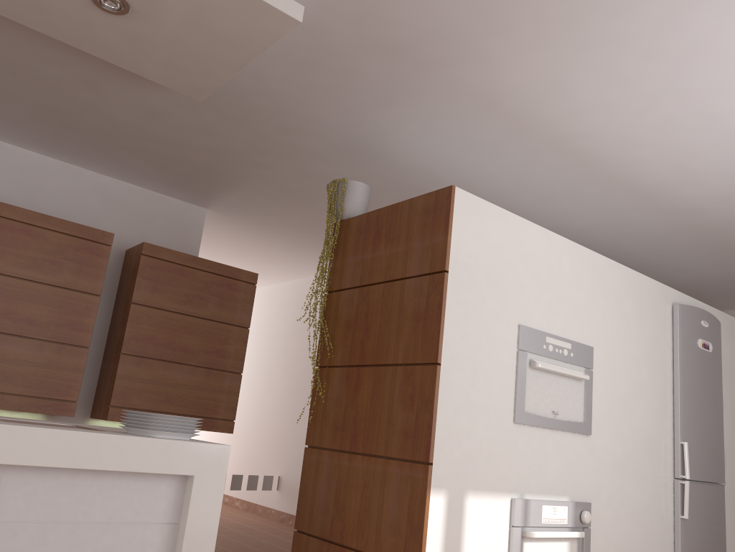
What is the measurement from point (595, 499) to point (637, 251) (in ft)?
7.75

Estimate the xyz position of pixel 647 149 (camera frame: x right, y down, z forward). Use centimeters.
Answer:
(147, -66, 336)

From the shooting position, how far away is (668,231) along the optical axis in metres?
4.44

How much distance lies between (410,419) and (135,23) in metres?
1.96

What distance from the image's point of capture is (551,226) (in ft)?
15.1

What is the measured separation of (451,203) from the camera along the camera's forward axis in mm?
2818

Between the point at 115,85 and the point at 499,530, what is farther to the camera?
the point at 115,85

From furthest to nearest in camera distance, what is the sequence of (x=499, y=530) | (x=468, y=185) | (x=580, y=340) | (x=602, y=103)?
1. (x=468, y=185)
2. (x=580, y=340)
3. (x=602, y=103)
4. (x=499, y=530)

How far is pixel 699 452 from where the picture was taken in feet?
12.6

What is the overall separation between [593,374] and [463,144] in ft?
4.65

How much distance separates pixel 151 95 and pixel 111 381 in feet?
6.23

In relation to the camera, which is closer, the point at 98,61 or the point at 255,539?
the point at 98,61

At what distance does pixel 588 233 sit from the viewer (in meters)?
4.67

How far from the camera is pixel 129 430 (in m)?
2.03

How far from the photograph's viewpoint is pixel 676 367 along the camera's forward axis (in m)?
3.88

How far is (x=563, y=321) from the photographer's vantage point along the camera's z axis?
3240 mm

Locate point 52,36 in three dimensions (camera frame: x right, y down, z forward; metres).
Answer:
(-1.33, -1.01, 2.69)

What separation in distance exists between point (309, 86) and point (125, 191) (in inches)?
86.3

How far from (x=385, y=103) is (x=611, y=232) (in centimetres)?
225

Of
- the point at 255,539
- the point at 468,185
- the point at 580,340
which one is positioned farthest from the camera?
the point at 255,539

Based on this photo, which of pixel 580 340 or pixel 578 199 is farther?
pixel 578 199

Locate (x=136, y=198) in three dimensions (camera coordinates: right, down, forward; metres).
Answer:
(-1.72, -0.57, 4.73)

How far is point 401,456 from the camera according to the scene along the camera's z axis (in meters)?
2.67
